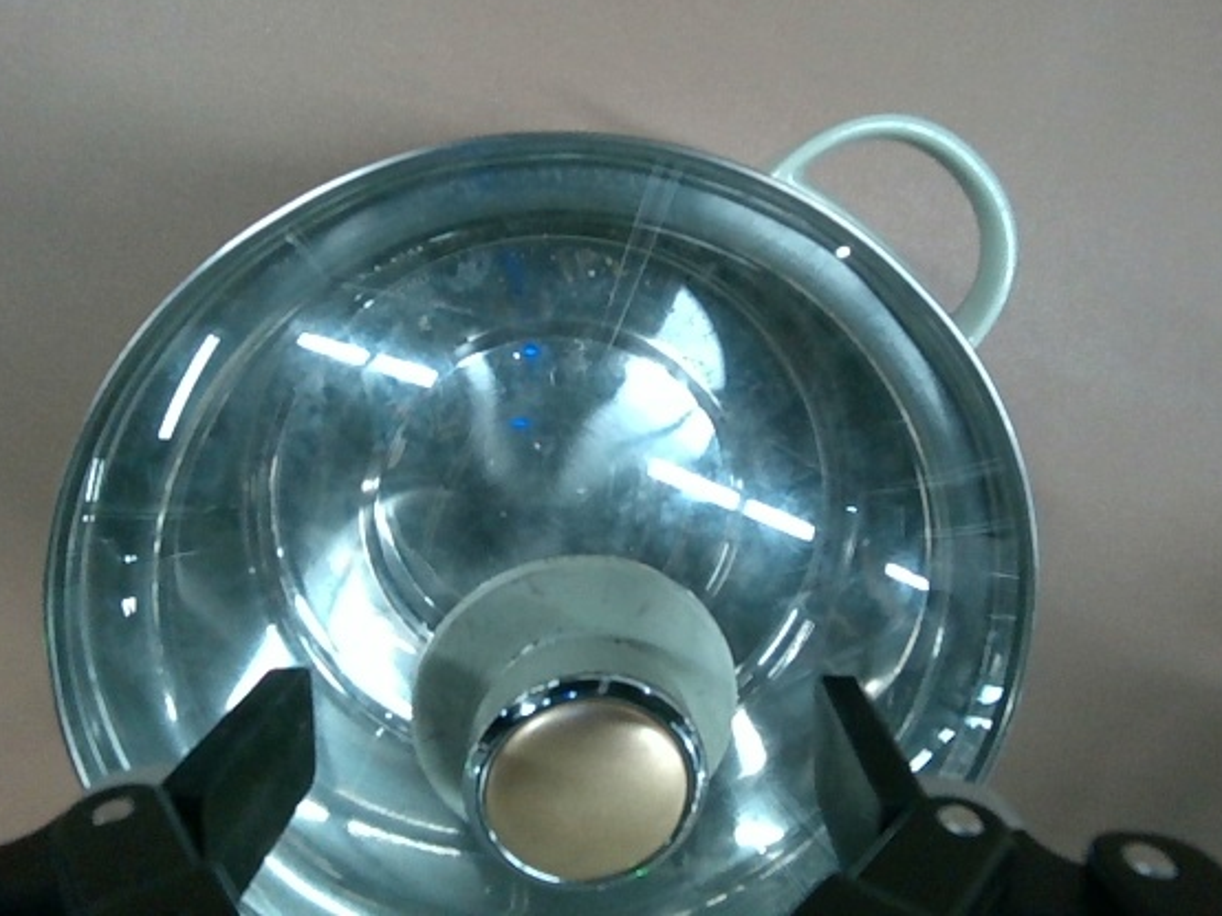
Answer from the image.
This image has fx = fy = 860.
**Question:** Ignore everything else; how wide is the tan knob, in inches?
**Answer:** ~1.5 inches

